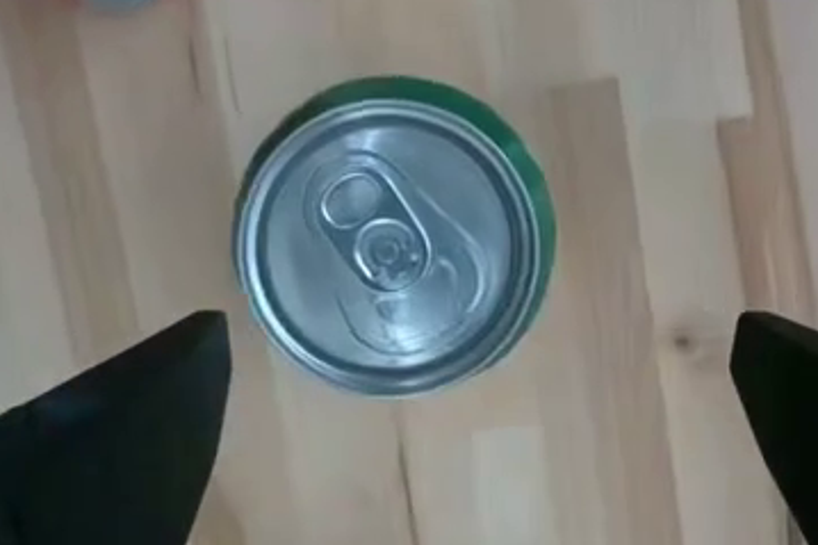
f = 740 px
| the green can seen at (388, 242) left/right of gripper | left |
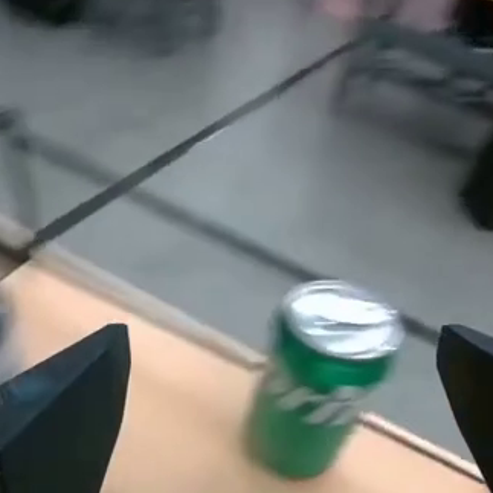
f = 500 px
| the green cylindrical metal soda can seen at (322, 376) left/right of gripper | right |
